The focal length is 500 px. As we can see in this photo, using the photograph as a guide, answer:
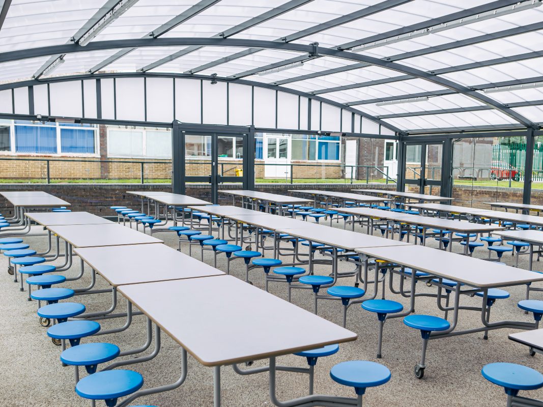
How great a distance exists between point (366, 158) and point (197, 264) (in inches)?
441

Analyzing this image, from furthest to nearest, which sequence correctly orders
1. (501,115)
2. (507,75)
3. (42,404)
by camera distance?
(501,115) → (507,75) → (42,404)

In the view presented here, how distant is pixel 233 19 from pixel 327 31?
151 centimetres

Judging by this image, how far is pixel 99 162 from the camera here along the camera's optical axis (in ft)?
37.6

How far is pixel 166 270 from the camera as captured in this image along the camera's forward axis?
3.12 metres

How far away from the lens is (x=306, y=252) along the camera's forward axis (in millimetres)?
7825

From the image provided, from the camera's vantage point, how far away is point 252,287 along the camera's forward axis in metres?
2.72

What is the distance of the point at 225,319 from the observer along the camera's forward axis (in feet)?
6.96

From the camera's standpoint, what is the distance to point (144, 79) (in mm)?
11315

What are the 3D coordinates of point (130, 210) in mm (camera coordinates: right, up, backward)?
(-2489, -130, -9010)

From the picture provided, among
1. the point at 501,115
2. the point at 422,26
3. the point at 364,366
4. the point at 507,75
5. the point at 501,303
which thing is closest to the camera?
the point at 364,366

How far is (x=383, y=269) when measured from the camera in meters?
4.51

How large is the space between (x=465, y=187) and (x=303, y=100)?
465 cm

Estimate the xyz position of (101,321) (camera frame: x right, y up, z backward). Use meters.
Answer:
(-1.46, -1.02, -4.42)

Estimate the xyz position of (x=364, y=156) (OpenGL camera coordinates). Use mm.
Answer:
(2600, 1319, -13884)

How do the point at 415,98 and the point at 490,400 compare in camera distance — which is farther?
the point at 415,98

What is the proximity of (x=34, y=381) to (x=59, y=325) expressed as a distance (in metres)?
0.65

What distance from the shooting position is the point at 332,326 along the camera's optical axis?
204cm

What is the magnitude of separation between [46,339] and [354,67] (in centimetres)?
758

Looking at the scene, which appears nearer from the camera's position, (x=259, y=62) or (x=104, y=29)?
(x=104, y=29)

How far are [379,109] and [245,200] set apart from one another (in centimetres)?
413

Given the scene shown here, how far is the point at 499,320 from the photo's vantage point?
4385 millimetres

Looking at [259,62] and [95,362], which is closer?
[95,362]
